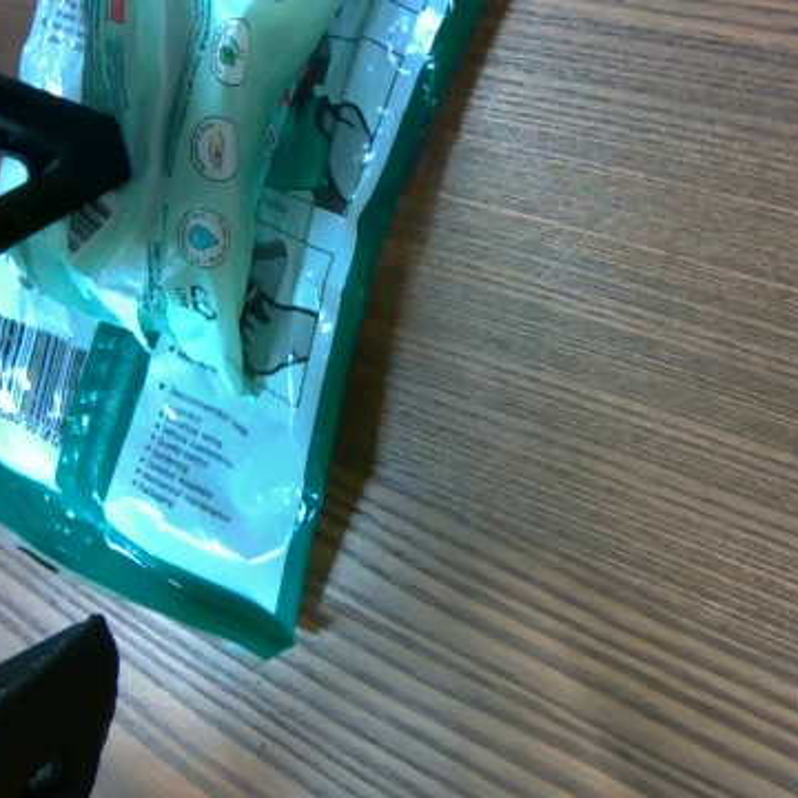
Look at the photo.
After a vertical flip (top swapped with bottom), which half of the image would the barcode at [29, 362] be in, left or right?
left

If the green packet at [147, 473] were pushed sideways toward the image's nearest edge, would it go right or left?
left

